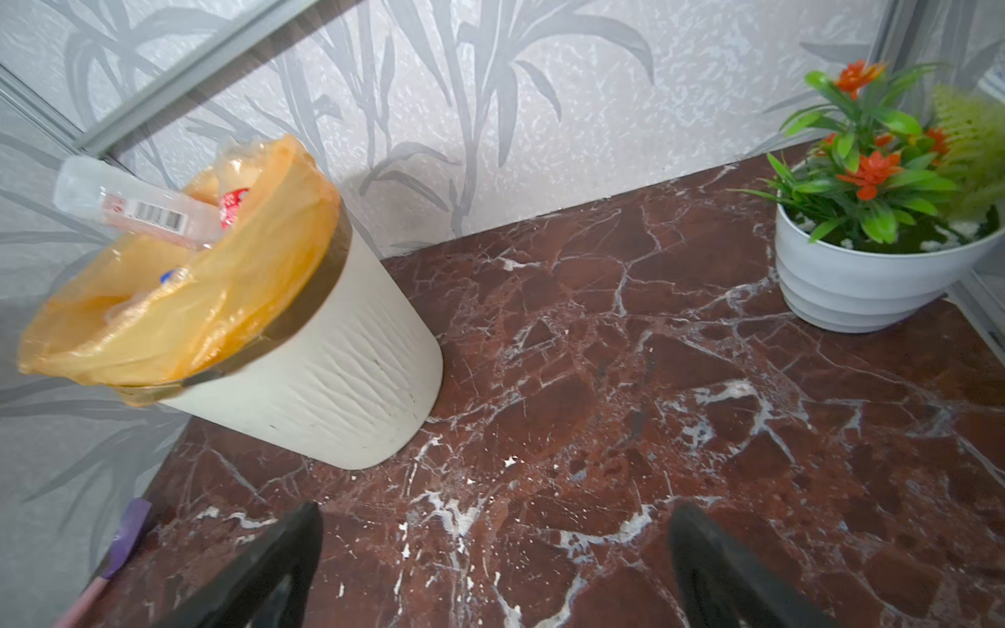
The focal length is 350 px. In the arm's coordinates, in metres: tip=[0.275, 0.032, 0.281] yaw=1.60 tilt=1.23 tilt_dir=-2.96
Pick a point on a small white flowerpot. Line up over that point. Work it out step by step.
Small white flowerpot: pixel (849, 291)
Going straight down, the gripper lands at: (628, 610)
Gap right in the picture ~ 0.222 m
Gap up in the picture ~ 0.176 m
Picture right, in the arm's axes = (cos(yaw), sin(yaw)) = (cos(1.60), sin(1.60)) = (-0.029, 1.000)
Picture up, in the arm's axes = (-sin(yaw), cos(yaw)) = (-1.000, -0.029)
Move = gap right * picture right + gap up * picture up = 0.222 * (-0.029, 1.000) + 0.176 * (-1.000, -0.029) = (-0.182, 0.217) m
Target = tip + move = (0.275, 0.032) + (-0.182, 0.217) = (0.093, 0.249) m
Length of the move = sqrt((-0.182)**2 + 0.217**2) = 0.283 m
Lined up before the move (within 0.02 m)? 0.283 >= 0.02, so no
